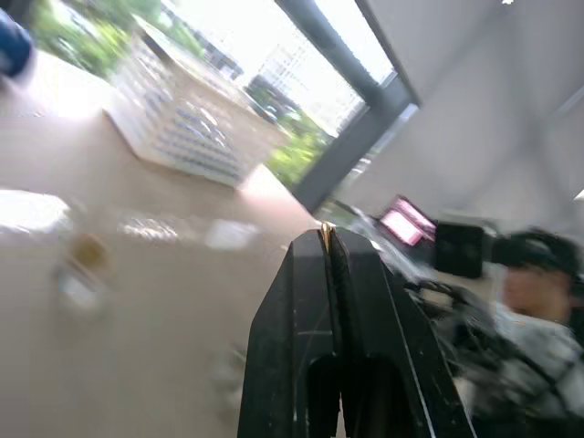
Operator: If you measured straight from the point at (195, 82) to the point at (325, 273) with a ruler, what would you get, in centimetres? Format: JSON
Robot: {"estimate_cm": 42.8}
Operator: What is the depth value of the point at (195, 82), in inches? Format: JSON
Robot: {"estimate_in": 17.3}
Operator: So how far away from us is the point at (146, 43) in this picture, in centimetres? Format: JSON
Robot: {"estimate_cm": 49.1}
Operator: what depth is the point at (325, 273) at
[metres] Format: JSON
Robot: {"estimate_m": 0.073}
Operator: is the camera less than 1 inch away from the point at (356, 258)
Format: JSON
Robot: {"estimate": false}
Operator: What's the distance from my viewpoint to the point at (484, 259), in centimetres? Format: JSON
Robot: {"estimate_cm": 26.4}
